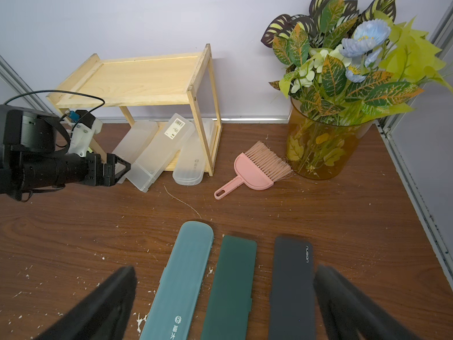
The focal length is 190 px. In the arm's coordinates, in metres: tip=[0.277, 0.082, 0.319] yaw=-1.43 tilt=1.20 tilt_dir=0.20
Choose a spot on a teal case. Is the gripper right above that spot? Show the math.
Teal case: pixel (171, 313)
Spot straight below the gripper: (244, 331)
Error right in the image ≈ -0.124 m
Error up in the image ≈ 0.024 m
Image right, in the arm's axes = (cos(yaw), sin(yaw)) = (cos(-1.43), sin(-1.43)) = (0.140, -0.990)
Image up, in the arm's axes = (-sin(yaw), cos(yaw)) = (0.990, 0.140)
Move = error right * image right + error up * image up = -0.124 * (0.140, -0.990) + 0.024 * (0.990, 0.140) = (0.006, 0.126) m
New position = tip + move = (0.277, 0.082) + (0.006, 0.126) = (0.283, 0.208) m
Length of the move = sqrt(0.006^2 + 0.126^2) = 0.126 m
Lined up (within 0.02 m)? 0.126 >= 0.02, so no
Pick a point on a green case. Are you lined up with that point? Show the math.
Green case: pixel (230, 300)
Spot straight below the gripper: (244, 331)
Error right in the image ≈ -0.020 m
Error up in the image ≈ 0.039 m
Image right, in the arm's axes = (cos(yaw), sin(yaw)) = (cos(-1.43), sin(-1.43)) = (0.140, -0.990)
Image up, in the arm's axes = (-sin(yaw), cos(yaw)) = (0.990, 0.140)
Move = error right * image right + error up * image up = -0.020 * (0.140, -0.990) + 0.039 * (0.990, 0.140) = (0.036, 0.025) m
New position = tip + move = (0.277, 0.082) + (0.036, 0.025) = (0.313, 0.107) m
Length of the move = sqrt(0.036^2 + 0.025^2) = 0.044 m
Lined up (within 0.02 m)? 0.044 >= 0.02, so no
